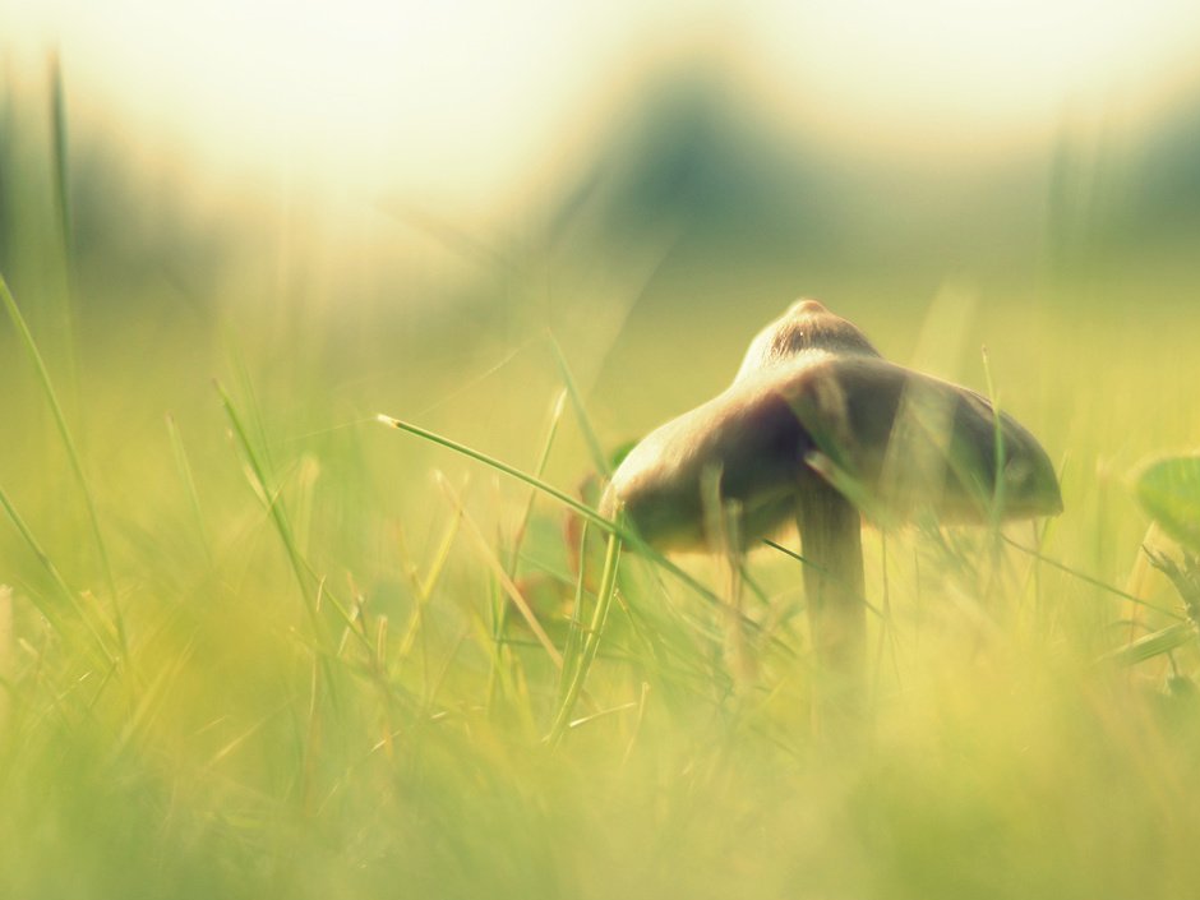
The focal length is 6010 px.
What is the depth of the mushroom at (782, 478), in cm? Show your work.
Edges: (766, 324), (1057, 516)
True span: about 2.5 cm
Span in pixels = sqrt((1057 - 766)^2 + (516 - 324)^2) = 349 px
Distance from the camera = focal length * true span / span in pixels = 6010 * 2.5 / 349 = 43.1 cm
